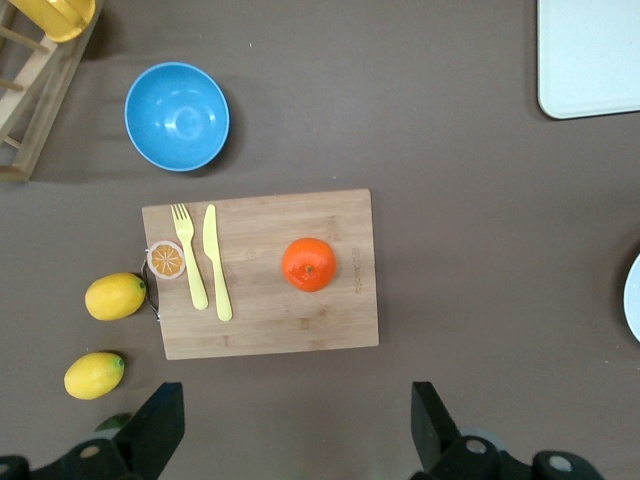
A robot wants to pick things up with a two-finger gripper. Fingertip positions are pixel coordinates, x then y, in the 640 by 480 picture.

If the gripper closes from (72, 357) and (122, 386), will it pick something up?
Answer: Yes

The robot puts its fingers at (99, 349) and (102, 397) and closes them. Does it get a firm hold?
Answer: Yes

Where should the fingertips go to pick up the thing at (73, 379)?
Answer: [[76, 352], [117, 393]]

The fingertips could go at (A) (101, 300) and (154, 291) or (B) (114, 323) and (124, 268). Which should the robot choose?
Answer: B

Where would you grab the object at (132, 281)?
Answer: [[102, 269], [135, 319]]

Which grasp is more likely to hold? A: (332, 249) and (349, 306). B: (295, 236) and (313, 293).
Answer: B

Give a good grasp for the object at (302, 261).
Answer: [[276, 259], [340, 268]]

